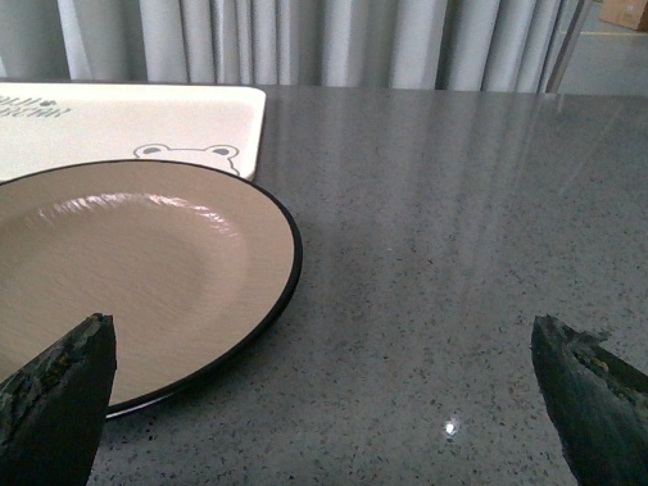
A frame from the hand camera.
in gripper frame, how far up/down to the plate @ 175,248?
Move the gripper 11.3 cm down.
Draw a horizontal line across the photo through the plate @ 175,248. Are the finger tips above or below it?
The finger tips appear below the plate @ 175,248 in the photo.
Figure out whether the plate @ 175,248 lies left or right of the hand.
Confirmed: left.
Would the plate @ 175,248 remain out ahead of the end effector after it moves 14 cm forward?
Yes
